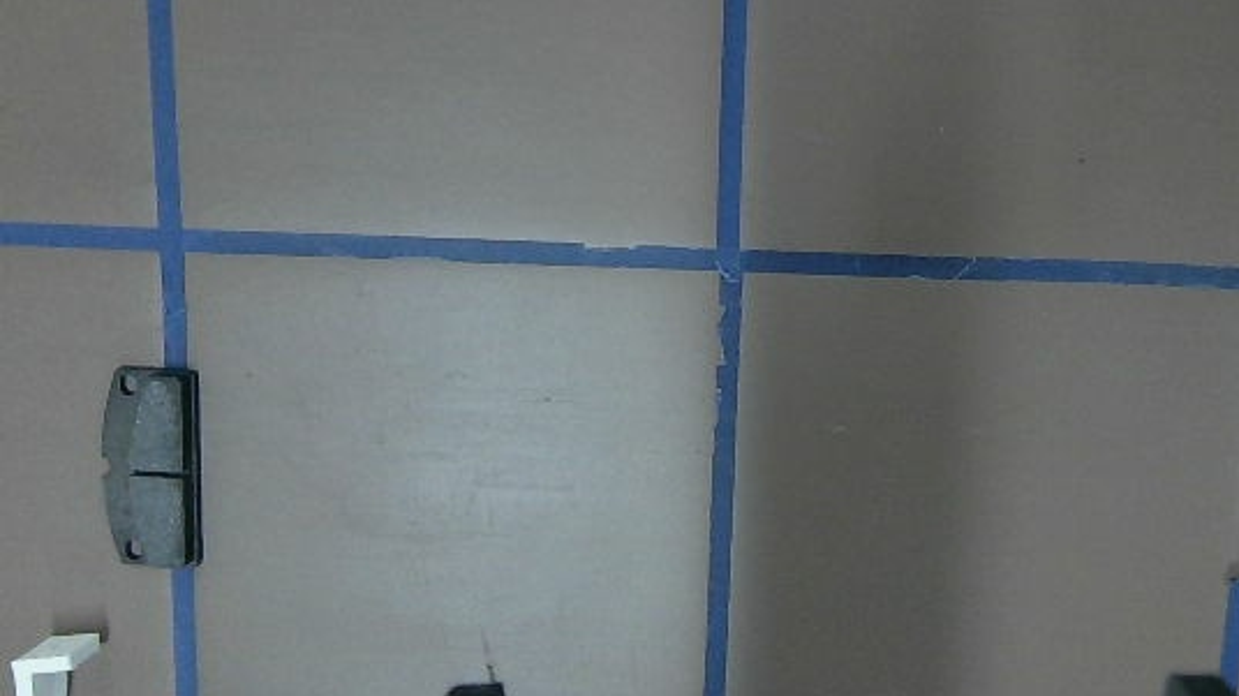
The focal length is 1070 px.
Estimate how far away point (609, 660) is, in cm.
49.4
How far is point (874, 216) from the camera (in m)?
0.47
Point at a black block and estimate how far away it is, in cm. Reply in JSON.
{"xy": [153, 468], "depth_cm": 47.0}
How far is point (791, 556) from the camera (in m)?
0.49
